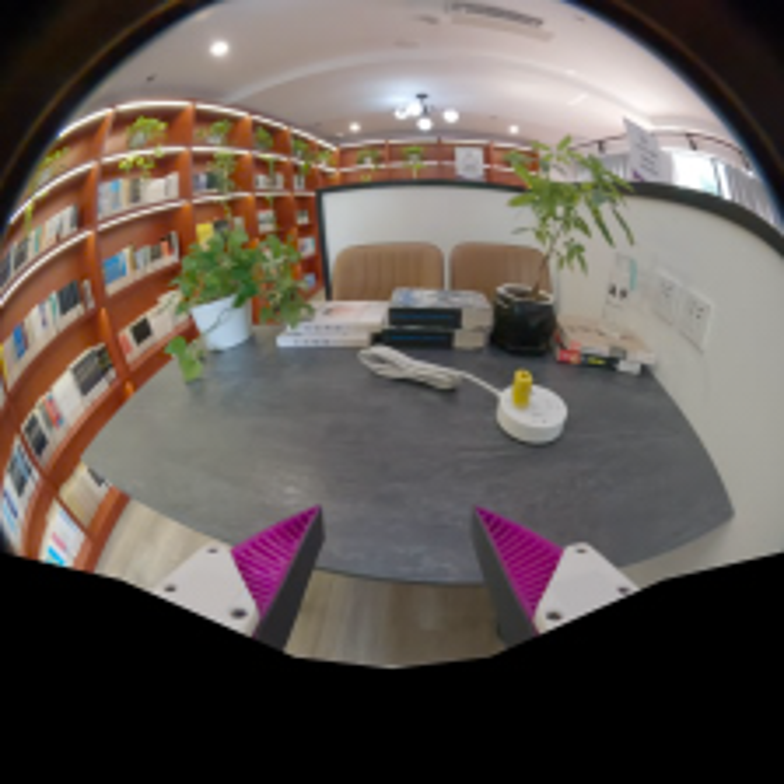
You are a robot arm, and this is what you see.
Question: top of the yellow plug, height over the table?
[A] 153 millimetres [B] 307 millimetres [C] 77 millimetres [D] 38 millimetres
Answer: C

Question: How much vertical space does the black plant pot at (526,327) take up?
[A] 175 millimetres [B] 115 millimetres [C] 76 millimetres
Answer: B

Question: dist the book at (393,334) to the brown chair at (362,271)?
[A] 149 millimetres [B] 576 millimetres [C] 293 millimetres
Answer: B

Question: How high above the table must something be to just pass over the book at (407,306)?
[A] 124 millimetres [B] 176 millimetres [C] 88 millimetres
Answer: C

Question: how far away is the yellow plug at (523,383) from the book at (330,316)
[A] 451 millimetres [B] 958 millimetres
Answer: A

